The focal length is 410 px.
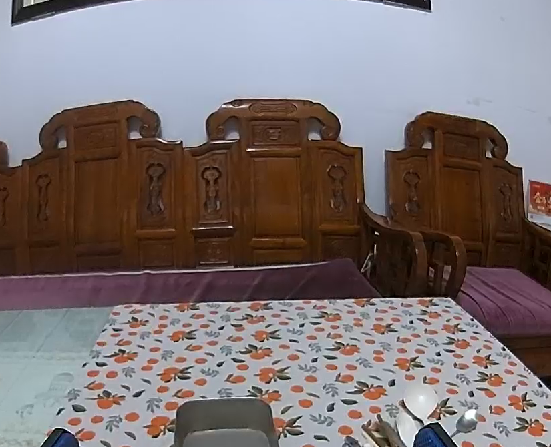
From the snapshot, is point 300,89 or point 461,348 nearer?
point 461,348

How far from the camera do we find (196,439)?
0.478m

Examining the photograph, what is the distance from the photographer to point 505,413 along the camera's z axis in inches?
20.97

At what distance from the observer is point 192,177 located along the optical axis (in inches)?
62.19

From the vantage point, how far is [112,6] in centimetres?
148.0

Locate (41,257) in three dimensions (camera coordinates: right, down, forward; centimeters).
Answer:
(-96.6, 10.3, 150.5)

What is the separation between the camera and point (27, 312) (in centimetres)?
87.2

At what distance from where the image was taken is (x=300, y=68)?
1604 mm

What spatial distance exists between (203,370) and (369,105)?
53.15 inches

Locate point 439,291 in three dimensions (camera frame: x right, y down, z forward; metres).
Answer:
(0.516, 0.194, 1.203)

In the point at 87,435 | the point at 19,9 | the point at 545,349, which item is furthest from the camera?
the point at 19,9

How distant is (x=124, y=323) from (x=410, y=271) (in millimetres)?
780

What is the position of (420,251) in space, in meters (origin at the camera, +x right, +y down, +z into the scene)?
(0.390, 0.064, 1.061)

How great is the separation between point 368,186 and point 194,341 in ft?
3.802

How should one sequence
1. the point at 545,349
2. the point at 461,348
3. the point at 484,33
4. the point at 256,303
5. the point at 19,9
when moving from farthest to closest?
the point at 484,33 > the point at 19,9 > the point at 545,349 > the point at 256,303 > the point at 461,348

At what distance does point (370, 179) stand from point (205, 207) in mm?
687

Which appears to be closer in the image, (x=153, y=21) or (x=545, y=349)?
(x=545, y=349)

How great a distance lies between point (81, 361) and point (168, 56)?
1294mm

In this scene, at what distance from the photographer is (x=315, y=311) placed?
90.1 cm

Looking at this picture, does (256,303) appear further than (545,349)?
No

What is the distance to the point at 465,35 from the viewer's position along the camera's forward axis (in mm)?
1626

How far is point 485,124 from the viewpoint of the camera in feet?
5.458

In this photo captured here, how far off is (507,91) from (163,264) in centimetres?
174.9
